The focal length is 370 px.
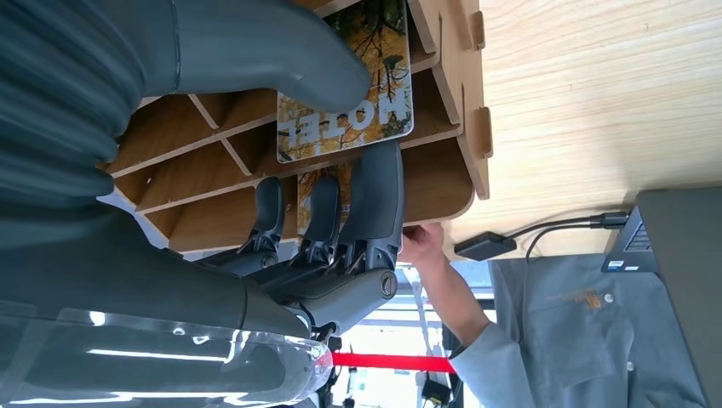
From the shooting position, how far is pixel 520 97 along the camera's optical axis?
0.929 ft

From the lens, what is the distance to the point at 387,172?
138 mm

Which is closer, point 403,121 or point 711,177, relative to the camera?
point 403,121

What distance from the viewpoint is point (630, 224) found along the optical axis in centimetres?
41.1

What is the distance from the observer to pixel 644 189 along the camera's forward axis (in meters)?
0.366

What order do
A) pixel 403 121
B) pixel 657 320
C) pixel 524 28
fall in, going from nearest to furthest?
pixel 403 121 < pixel 524 28 < pixel 657 320

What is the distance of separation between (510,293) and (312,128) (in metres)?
0.744

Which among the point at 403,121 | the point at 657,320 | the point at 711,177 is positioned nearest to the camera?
the point at 403,121

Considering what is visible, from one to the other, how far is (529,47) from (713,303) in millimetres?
244

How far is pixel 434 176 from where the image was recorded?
0.174 m

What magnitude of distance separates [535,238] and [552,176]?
15.1 cm

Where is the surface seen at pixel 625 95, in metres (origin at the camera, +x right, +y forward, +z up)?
(0.196, 0.268, 0.084)

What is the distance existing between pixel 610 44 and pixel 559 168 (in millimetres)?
142

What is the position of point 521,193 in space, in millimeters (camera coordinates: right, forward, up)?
(179, 405, 17)

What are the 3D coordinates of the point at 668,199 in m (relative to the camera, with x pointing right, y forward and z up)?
(0.299, 0.350, 0.009)

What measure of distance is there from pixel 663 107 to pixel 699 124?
38 millimetres

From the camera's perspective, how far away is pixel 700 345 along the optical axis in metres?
0.265

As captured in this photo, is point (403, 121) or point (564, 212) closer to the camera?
point (403, 121)

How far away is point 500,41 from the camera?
244 mm

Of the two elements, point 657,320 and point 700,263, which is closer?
point 700,263

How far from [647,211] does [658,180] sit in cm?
3.2

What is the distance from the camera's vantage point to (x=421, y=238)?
0.456 metres

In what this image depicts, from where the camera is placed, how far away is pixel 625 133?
30.1 cm
